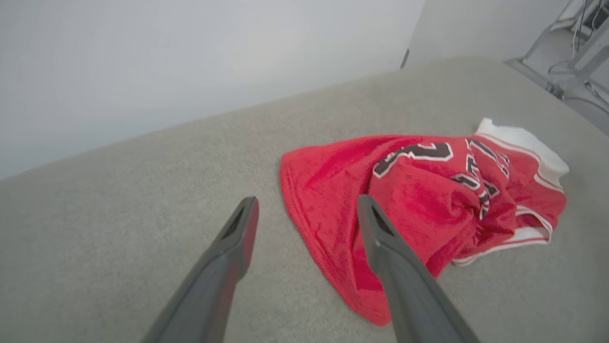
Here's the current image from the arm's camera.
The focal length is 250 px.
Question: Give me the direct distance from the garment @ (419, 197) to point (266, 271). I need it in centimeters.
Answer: ~16.2 cm

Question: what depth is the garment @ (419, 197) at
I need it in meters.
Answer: ~0.233 m

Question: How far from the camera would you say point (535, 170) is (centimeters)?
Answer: ~30.1 cm

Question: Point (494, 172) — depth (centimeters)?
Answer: ~24.7 cm

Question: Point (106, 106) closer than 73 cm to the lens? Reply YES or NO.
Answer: YES

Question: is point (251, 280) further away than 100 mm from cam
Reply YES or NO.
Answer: YES

